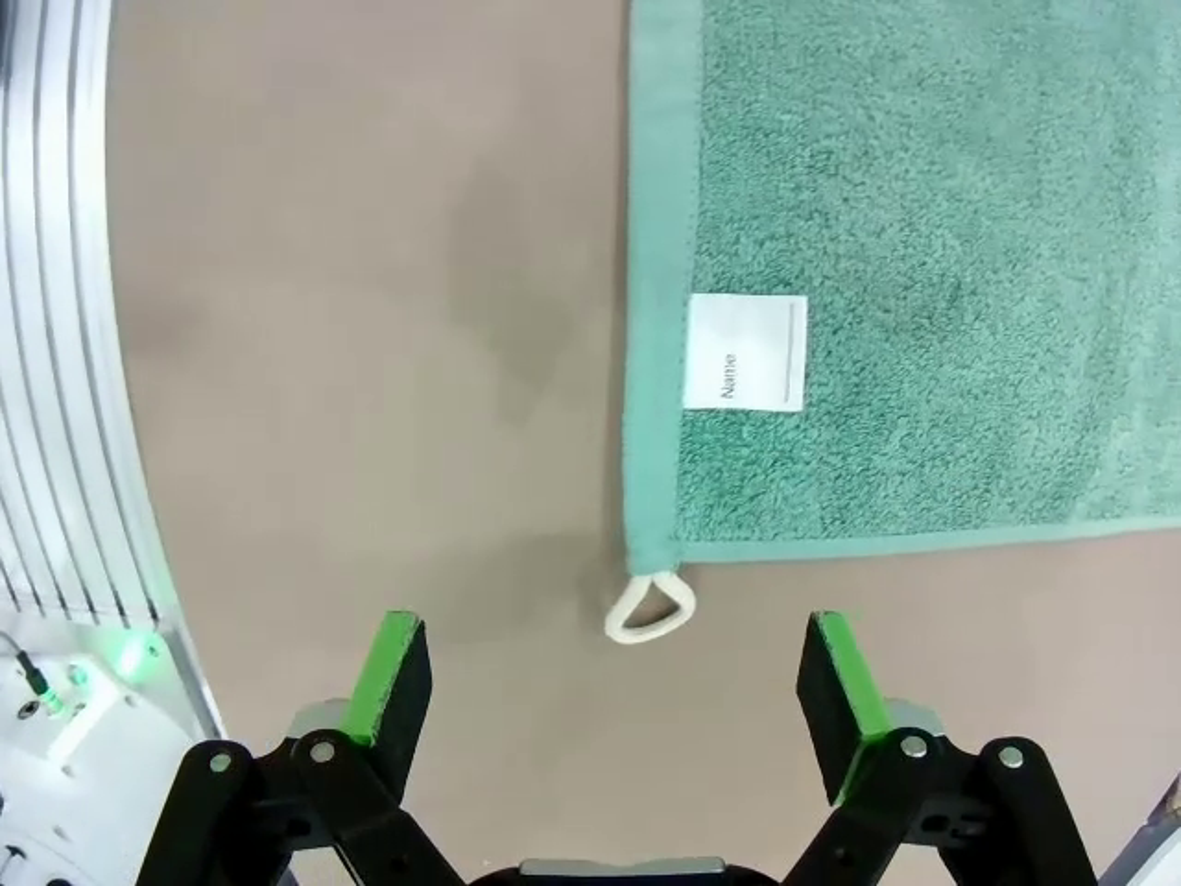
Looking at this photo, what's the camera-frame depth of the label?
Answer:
18 centimetres
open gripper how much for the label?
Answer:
3 centimetres
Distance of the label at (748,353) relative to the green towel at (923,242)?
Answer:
6 centimetres
